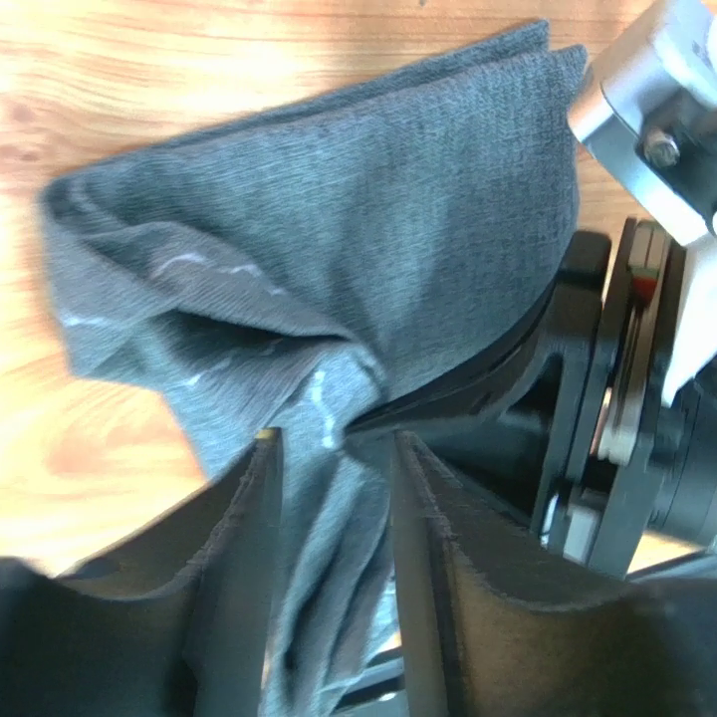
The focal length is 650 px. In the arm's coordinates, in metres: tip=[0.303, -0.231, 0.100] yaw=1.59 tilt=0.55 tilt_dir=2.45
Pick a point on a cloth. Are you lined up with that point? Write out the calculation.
Cloth: pixel (297, 255)
Spot straight below the gripper: (256, 327)
Gap right in the picture ≈ 0.020 m
Gap up in the picture ≈ 0.017 m
Picture right, in the arm's axes = (cos(yaw), sin(yaw)) = (cos(1.59), sin(1.59)) = (-0.019, 1.000)
Picture up, in the arm's axes = (-sin(yaw), cos(yaw)) = (-1.000, -0.019)
Move = gap right * picture right + gap up * picture up = 0.020 * (-0.019, 1.000) + 0.017 * (-1.000, -0.019) = (-0.017, 0.020) m
Target = tip + move = (0.303, -0.231) + (-0.017, 0.020) = (0.286, -0.211) m
Distance to move = sqrt((-0.017)^2 + 0.020^2) = 0.026 m
Lined up (within 0.02 m)? 0.026 >= 0.02, so no
